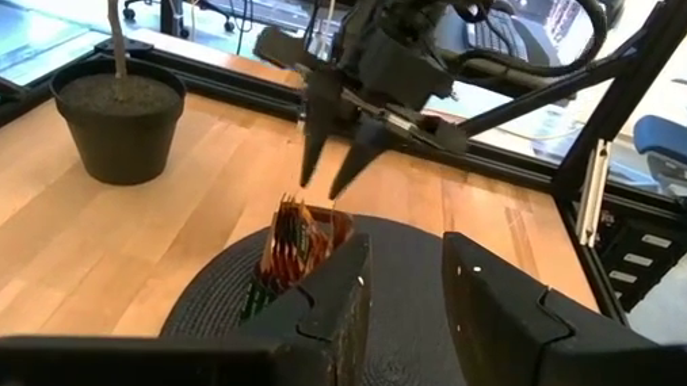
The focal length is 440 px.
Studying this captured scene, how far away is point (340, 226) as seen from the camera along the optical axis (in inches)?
16.60

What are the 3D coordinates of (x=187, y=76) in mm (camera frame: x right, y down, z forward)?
(-237, -178, 671)

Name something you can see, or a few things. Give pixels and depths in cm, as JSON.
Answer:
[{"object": "orange sachets", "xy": [293, 244], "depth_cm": 36.4}]

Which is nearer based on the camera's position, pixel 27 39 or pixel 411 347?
pixel 411 347

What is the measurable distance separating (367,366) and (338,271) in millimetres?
324

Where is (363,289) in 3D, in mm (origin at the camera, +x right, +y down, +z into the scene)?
(4, 18, 82)

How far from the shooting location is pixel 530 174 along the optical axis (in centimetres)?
67.3

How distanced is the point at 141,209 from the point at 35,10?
2991mm

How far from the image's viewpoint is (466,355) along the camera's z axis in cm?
8.7

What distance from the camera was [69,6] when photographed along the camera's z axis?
9.244 feet

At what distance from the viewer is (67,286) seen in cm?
37.0

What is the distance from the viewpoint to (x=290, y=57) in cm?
31.3

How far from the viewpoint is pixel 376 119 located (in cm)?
35.5

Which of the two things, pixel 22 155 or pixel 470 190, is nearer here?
pixel 22 155

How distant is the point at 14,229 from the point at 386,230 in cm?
36.4

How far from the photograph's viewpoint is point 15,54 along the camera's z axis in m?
2.25

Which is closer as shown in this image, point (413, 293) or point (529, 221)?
point (413, 293)

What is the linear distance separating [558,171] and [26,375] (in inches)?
28.33
